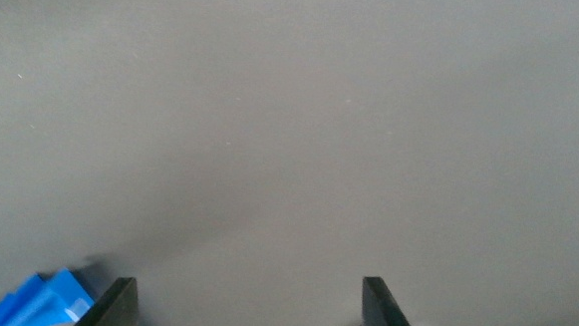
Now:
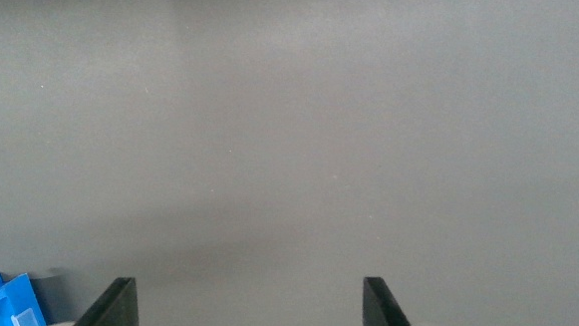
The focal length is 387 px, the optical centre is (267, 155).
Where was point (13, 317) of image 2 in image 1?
[66, 309]
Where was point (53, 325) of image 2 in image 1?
hidden
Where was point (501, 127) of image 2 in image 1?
[505, 12]
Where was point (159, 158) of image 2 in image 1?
[166, 122]
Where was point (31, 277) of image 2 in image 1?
[70, 269]
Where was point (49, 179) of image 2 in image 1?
[58, 171]
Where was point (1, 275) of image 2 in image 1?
[39, 275]
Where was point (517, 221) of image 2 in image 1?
[529, 105]
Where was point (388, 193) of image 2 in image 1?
[402, 106]
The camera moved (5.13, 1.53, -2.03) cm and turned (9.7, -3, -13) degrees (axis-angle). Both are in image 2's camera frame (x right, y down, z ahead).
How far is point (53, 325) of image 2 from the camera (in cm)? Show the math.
Match in image 1: hidden, so can't triangulate
Depth ≈ 62.6 cm
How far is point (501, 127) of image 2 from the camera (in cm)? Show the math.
Match in image 1: (505, 12)
Lens distortion: small
Without the rotation = (505, 12) rotated by (-9.7, 3, 13) degrees = (544, 137)
Parallax in x = 544 − 501 = 43 px
Pixels from centre = 544 − 267 = 277 px
Depth = (focal length × move right − pixels from centre × move ahead) / parallax = (387 × 5.13 − 277 × (-2.03)) / 43 = (1985.31 − (-562.31)) / 43 = 2547.62 / 43 = 59.2 cm
